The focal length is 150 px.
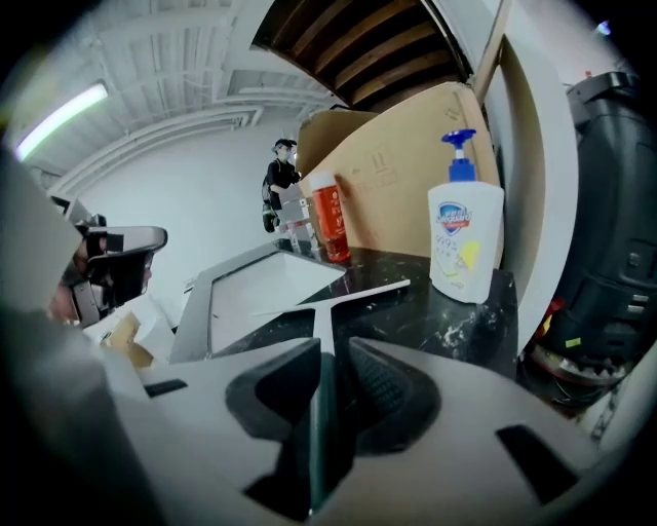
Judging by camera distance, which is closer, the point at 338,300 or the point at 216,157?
the point at 338,300

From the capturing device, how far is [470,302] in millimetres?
155

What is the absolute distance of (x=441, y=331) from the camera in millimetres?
142

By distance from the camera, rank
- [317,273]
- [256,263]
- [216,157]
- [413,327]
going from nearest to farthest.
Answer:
1. [413,327]
2. [317,273]
3. [256,263]
4. [216,157]

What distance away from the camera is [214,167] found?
1707mm

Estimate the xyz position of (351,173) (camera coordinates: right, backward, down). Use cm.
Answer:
(4.2, -30.6, -18.9)

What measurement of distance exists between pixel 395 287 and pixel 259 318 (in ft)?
0.734

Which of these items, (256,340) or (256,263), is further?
(256,263)

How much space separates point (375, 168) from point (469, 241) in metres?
0.210

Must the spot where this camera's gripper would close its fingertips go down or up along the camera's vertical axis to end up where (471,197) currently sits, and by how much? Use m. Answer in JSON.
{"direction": "up", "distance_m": 0.117}

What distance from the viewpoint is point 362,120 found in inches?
18.66

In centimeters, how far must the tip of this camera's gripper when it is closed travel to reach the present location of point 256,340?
15.1

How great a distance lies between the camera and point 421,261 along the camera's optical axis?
0.282 metres

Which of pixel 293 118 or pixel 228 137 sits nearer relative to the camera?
pixel 228 137

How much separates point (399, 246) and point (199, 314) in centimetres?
48.8

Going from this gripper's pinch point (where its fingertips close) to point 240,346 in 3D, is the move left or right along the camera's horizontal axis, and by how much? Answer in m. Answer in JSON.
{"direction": "left", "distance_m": 0.125}

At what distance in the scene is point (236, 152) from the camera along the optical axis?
1838 millimetres

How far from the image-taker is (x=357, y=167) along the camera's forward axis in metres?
0.288

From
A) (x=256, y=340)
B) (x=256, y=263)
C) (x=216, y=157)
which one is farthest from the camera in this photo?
(x=216, y=157)

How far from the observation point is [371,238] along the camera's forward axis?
0.389 meters

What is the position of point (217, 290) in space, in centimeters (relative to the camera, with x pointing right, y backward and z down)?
(-36.2, -42.0, 9.2)

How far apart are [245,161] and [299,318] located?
8.767ft

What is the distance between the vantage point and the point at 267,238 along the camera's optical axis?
2341 millimetres

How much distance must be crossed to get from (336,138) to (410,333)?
2.000 ft

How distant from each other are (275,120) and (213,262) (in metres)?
2.557

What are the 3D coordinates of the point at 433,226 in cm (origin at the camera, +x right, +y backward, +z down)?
(13.2, -17.8, -4.5)

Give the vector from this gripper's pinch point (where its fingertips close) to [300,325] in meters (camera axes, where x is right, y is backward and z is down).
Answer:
(-0.039, -0.104, 0.039)
